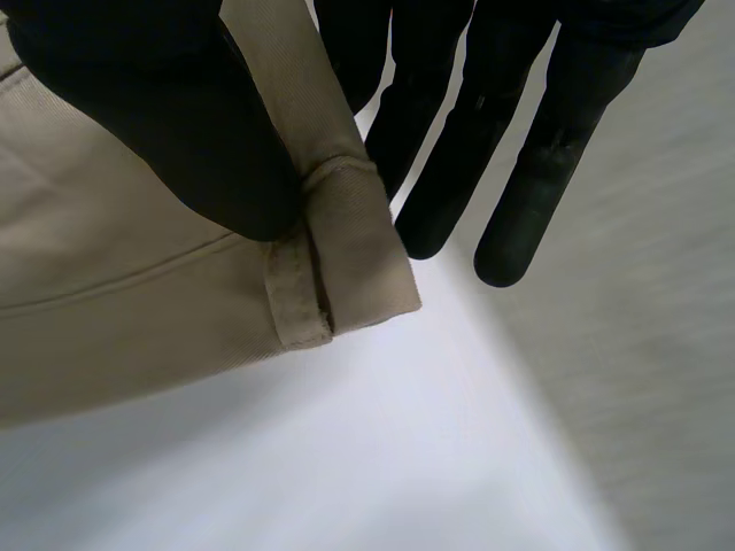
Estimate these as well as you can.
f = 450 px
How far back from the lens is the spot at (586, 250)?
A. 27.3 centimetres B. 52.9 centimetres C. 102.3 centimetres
B

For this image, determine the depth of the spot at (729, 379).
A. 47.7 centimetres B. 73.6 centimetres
A

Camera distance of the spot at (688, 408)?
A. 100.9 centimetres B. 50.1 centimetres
B

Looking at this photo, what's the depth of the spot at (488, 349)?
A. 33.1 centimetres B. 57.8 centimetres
B

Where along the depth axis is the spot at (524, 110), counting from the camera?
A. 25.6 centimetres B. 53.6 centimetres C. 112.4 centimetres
B

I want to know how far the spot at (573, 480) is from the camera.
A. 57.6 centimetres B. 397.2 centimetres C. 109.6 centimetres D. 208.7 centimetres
A

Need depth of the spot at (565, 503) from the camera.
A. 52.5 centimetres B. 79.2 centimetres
A

